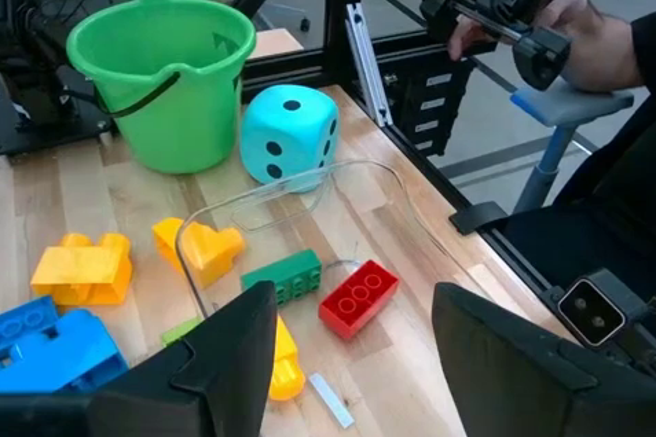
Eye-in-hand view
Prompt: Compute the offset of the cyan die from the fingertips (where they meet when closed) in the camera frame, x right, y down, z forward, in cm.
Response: (-3.6, -12.0, 30.7)

